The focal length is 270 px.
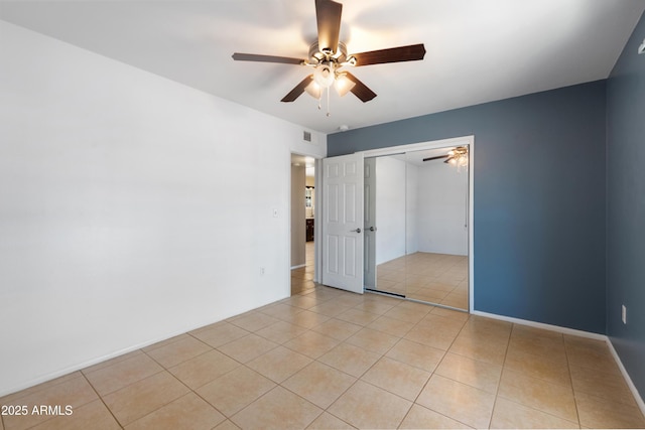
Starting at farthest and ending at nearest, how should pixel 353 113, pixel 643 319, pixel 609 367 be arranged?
pixel 353 113, pixel 609 367, pixel 643 319

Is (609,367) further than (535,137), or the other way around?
(535,137)

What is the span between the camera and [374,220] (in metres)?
4.47

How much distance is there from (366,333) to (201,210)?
2273 mm

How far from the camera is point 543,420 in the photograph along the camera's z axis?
1.71m

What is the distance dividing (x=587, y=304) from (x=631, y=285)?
0.96m

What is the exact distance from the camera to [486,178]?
338cm

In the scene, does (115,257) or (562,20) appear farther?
(115,257)

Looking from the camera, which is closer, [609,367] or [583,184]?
[609,367]

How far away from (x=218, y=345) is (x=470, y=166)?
3.58m

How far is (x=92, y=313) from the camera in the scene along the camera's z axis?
7.66 ft

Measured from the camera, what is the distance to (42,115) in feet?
6.90

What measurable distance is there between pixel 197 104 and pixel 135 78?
0.59m

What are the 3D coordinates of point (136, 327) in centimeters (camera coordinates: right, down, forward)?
(-177, 107, 259)

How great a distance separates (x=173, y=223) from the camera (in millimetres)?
2857

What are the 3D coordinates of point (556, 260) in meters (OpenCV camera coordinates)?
(2.56, 0.49, 2.97)

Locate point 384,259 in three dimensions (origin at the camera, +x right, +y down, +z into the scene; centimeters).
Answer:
(108, 77, 475)

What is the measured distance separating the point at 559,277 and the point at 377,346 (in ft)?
7.07

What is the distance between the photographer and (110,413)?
1.79m

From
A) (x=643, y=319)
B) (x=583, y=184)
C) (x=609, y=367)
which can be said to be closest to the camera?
(x=643, y=319)

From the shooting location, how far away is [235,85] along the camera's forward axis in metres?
2.90

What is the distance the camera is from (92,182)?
7.67ft

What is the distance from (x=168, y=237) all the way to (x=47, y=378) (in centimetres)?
137
